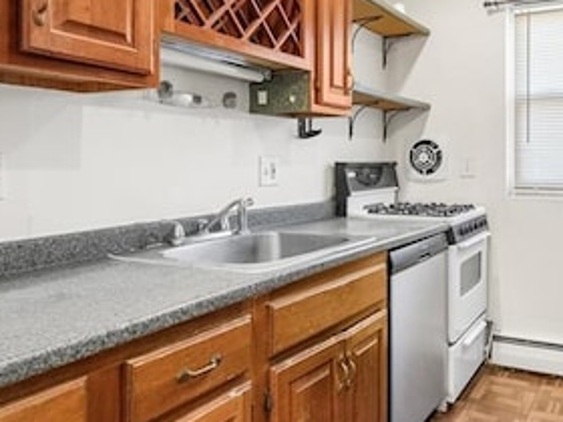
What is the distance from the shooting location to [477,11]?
2847 mm

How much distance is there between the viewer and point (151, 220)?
1.90 metres

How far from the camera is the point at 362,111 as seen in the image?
3.04 m

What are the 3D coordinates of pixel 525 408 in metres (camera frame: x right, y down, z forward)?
(1.23, 0.99, 2.43)

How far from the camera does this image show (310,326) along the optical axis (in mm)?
1496

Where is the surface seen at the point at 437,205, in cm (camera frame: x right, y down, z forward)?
(93, -3, 290)

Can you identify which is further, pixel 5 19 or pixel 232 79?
pixel 232 79

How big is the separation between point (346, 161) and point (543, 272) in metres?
1.32

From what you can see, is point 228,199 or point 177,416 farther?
point 228,199

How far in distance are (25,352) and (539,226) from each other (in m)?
2.62

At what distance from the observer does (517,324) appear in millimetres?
2863

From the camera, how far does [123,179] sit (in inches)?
71.5

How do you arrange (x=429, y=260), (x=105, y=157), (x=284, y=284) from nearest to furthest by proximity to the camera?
(x=284, y=284) → (x=105, y=157) → (x=429, y=260)

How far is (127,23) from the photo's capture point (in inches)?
54.2

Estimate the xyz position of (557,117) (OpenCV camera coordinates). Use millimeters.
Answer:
(1618, -543, 2671)

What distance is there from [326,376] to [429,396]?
2.91 ft

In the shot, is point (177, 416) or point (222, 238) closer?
point (177, 416)

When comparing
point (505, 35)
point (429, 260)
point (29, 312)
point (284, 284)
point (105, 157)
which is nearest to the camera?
point (29, 312)

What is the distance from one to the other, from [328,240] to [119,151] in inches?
30.8

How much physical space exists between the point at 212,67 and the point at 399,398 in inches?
56.9

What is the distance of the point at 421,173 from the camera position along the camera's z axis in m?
3.17

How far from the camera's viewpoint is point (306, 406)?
151 cm

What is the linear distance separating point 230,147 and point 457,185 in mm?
1540
